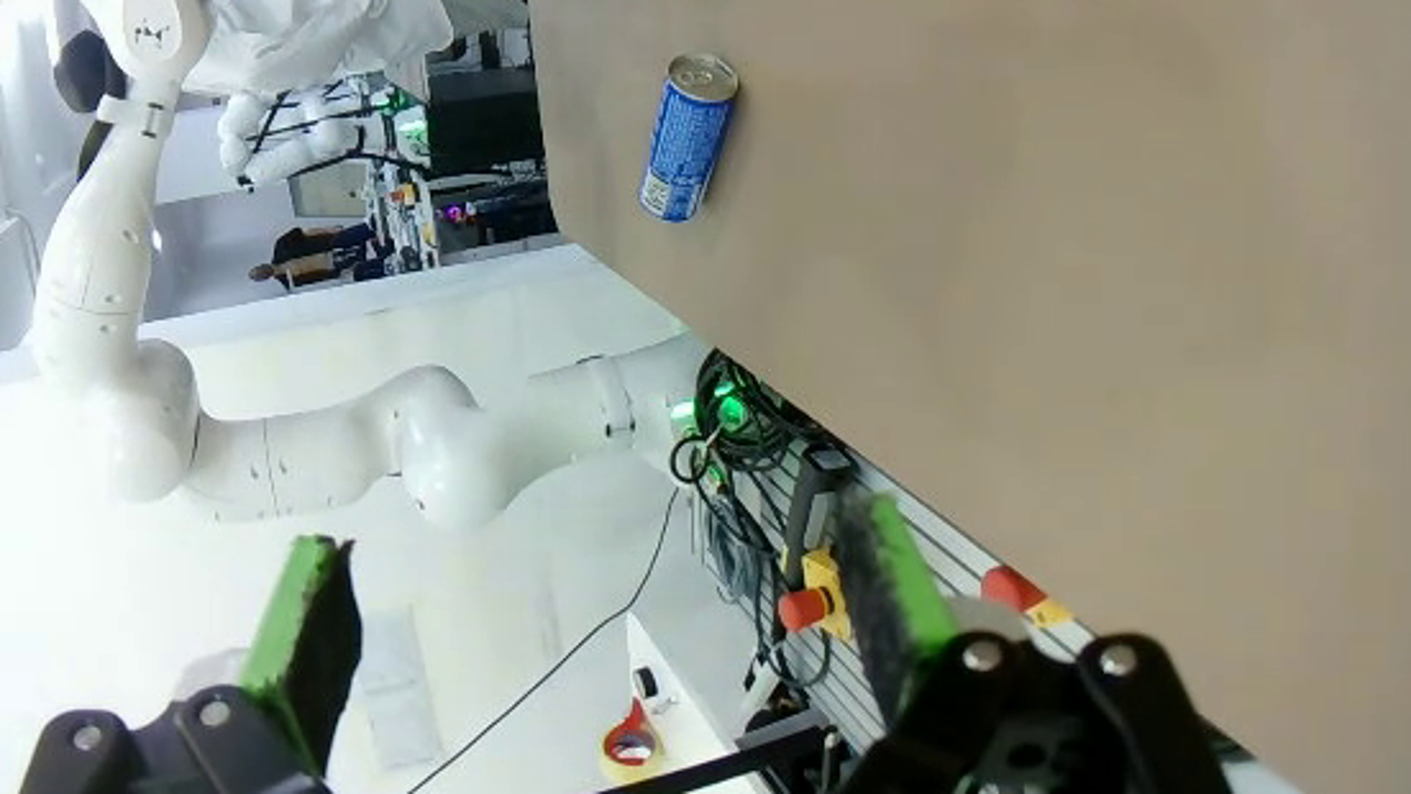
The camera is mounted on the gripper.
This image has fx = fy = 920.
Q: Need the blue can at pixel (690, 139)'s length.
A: 0.130 meters
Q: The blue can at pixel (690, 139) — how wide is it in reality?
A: 0.051 meters
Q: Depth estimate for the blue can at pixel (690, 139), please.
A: 0.659 meters
